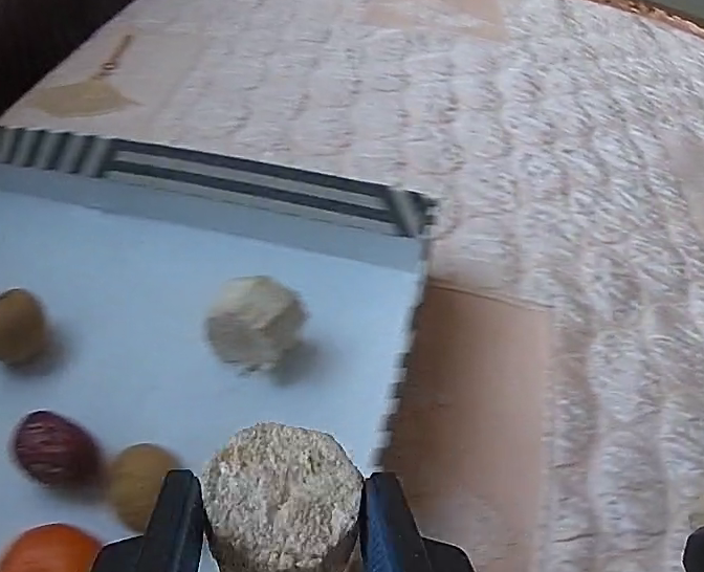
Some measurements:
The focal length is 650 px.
viewer distance to the beige freeze-dried fruit chunk at pixel (281, 528)	4.1 inches.
point (9, 165) observed depth	9.8 inches.
point-to-point distance the pink quilted bedspread at pixel (652, 201)–the beige freeze-dried fruit chunk at pixel (281, 528)	10.8 inches.
more distant of point (455, 287) / the pink quilted bedspread at pixel (652, 201)	The pink quilted bedspread at pixel (652, 201).
depth of point (320, 90)	13.5 inches.
farther from lens, point (132, 453) or point (624, 483)	Point (624, 483).
nearest to cam (point (218, 363)|point (415, 159))	Point (218, 363).
